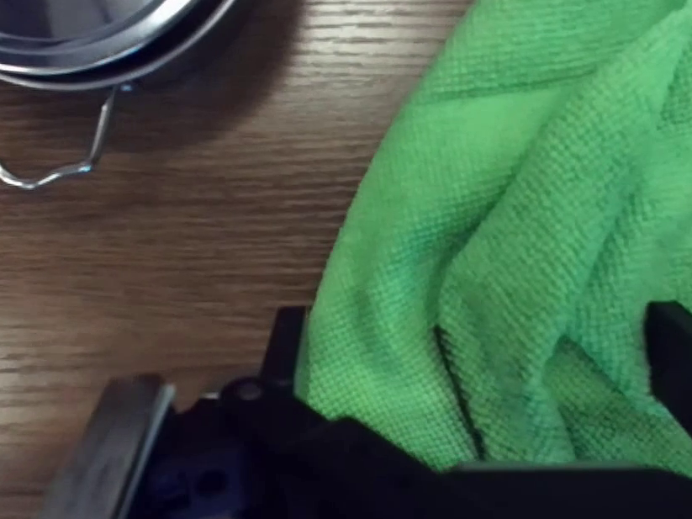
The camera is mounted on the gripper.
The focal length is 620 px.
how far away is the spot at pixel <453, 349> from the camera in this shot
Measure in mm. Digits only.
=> 159
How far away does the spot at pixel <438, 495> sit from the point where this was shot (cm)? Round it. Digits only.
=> 8
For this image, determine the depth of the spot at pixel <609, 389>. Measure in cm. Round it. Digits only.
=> 16
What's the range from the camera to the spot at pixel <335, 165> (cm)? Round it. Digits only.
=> 18
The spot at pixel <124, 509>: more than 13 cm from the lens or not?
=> no
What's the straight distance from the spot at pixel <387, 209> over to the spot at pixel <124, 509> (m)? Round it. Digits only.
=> 0.10
